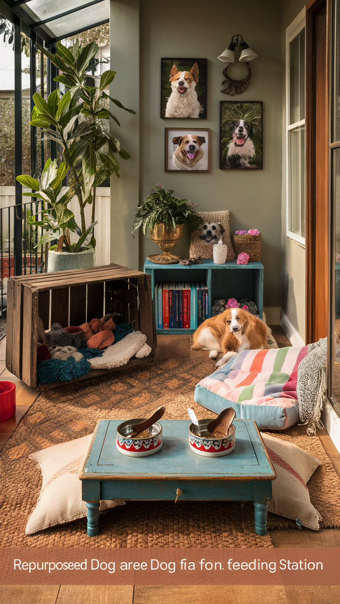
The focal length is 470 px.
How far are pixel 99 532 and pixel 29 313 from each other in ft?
4.40

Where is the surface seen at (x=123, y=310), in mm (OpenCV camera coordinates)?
(-343, 64, 3484)

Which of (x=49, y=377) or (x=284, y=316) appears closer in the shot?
(x=49, y=377)

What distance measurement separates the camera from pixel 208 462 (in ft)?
4.95

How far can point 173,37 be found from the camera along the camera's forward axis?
12.7 feet

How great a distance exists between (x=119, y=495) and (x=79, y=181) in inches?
113

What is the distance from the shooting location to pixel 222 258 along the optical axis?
3746 millimetres

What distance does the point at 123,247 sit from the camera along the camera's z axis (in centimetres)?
405

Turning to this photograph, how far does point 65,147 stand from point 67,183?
1608mm

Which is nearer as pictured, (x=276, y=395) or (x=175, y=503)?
(x=175, y=503)

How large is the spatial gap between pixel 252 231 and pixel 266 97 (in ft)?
3.70

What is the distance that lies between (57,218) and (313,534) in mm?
2965

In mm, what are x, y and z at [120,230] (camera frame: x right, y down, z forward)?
(-424, -613, 4023)

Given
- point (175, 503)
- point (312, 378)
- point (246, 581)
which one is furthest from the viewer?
point (312, 378)

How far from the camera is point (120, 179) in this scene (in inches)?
156

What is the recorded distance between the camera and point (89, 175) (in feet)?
12.3

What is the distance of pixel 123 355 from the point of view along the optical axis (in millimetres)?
2955

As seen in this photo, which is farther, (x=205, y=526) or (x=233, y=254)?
(x=233, y=254)

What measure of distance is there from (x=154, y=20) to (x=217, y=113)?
2.95 ft

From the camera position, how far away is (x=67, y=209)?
3727mm

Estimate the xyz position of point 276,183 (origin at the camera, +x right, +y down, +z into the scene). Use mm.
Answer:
(901, -1006, 4016)

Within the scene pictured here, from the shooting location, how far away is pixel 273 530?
157 centimetres

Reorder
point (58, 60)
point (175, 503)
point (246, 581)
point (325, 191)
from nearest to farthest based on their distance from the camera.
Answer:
point (246, 581), point (175, 503), point (325, 191), point (58, 60)
